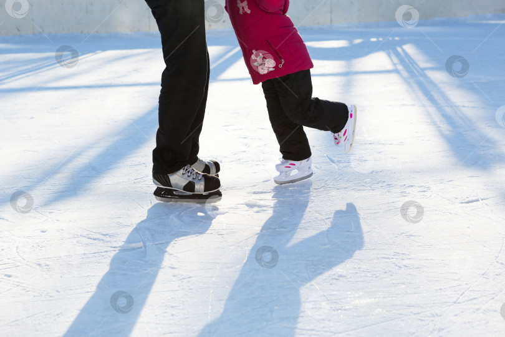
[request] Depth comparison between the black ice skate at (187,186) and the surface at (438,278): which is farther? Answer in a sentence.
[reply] The black ice skate at (187,186) is further away.
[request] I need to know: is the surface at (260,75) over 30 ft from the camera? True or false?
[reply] false
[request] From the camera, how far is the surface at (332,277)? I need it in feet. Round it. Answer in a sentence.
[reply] Its depth is about 10 ft.
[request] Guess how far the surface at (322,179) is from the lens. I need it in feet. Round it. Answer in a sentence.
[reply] Its depth is about 13 ft.
